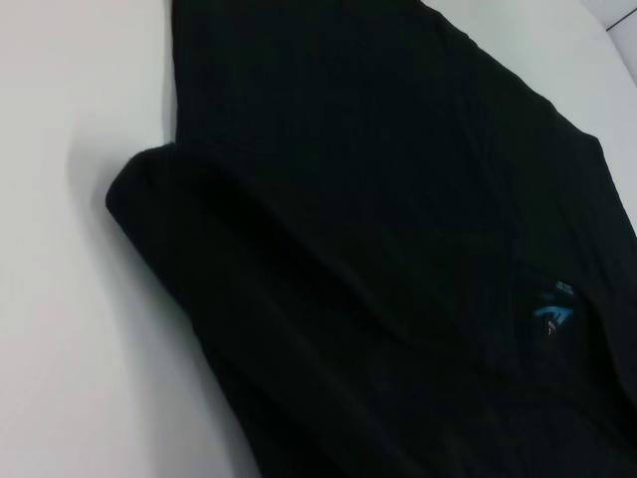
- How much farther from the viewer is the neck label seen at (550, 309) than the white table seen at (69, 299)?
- 21.0 cm
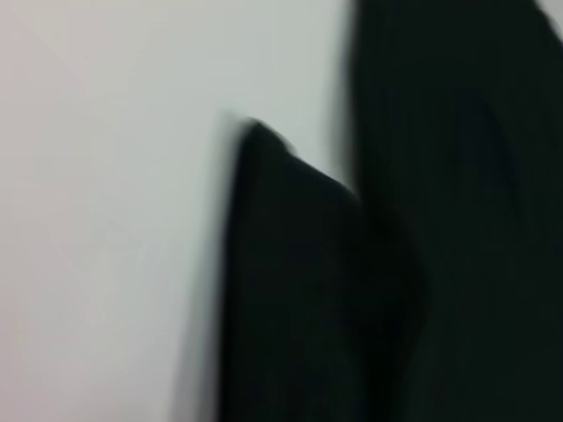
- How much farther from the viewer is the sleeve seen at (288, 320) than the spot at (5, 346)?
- 8.0 cm
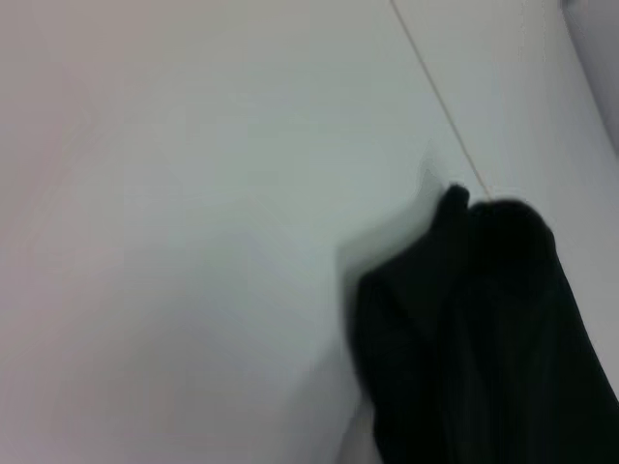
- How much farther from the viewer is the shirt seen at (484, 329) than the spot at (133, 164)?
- 9.6 cm
